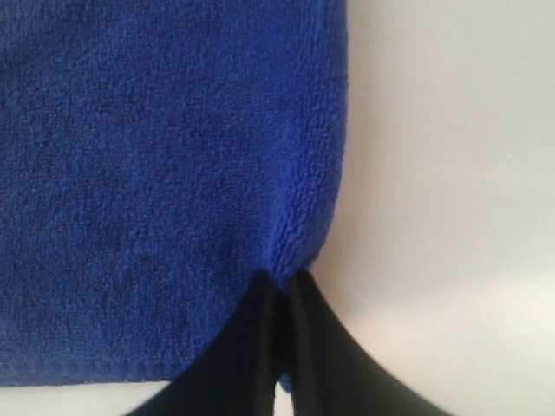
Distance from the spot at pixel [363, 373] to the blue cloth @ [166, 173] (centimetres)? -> ~7.9 cm
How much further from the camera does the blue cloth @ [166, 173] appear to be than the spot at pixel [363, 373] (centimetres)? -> Around 5.4 cm, I think.
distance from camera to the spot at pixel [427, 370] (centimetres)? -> Maybe 12.4 cm.
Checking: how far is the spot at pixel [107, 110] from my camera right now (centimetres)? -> The camera is 12.5 cm from the spot at pixel [107, 110].
